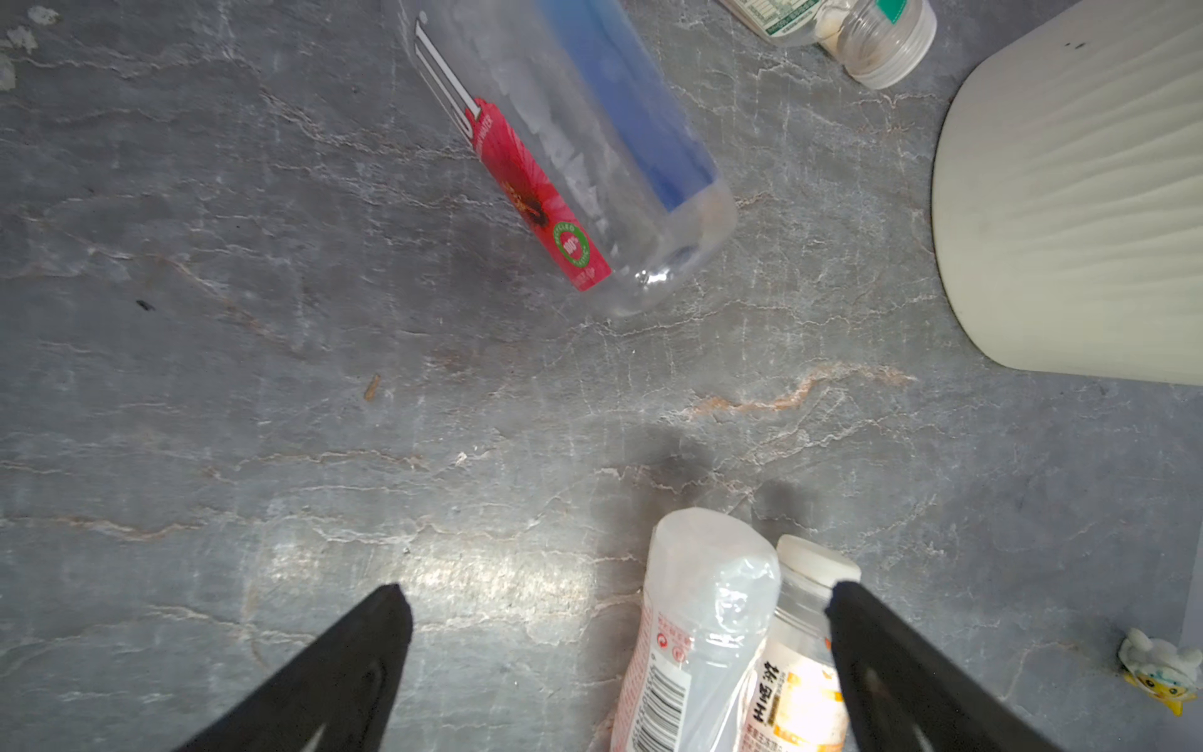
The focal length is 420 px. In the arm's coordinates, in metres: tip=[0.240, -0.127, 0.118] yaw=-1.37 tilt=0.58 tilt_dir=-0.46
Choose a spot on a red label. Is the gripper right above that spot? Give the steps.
Red label: at (520, 176)
Going straight down, the gripper lands at: (515, 484)
Offset right in the image ~ -0.008 m
Offset up in the image ~ 0.112 m
Image right, in the arm's axes = (cos(yaw), sin(yaw)) = (cos(-1.37), sin(-1.37)) = (0.199, -0.980)
Image up, in the arm's axes = (-sin(yaw), cos(yaw)) = (0.980, 0.199)
Move = offset right * image right + offset up * image up = -0.008 * (0.199, -0.980) + 0.112 * (0.980, 0.199) = (0.108, 0.030) m
New position = tip + move = (0.240, -0.127) + (0.108, 0.030) = (0.348, -0.097) m
Distance to move = sqrt(0.108**2 + 0.030**2) = 0.112 m
Lined up (within 0.02 m)? 0.112 >= 0.02, so no
